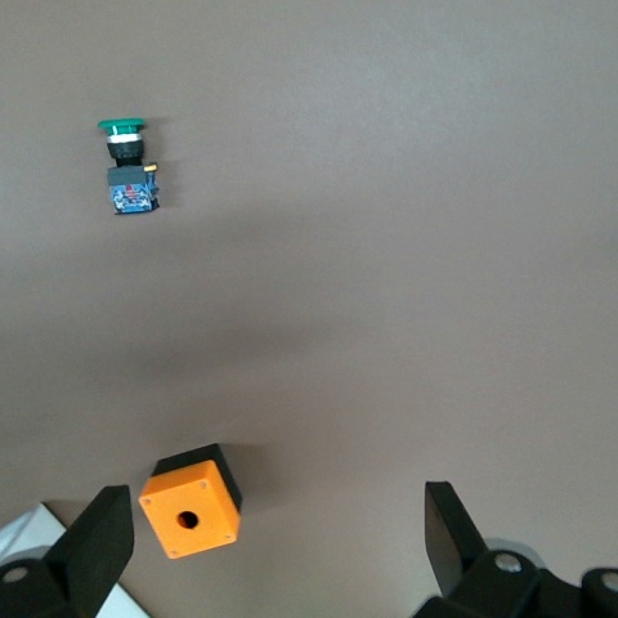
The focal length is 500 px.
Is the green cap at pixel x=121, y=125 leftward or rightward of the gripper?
left
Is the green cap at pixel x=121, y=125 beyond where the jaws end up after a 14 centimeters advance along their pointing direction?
Yes
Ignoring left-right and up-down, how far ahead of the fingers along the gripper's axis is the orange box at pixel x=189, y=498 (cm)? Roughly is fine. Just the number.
30
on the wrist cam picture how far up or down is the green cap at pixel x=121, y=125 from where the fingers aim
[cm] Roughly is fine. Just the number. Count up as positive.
+18
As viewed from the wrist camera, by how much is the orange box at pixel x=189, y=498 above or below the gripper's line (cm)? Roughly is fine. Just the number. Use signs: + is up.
-16
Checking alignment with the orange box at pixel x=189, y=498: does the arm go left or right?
left
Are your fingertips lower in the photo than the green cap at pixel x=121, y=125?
Yes
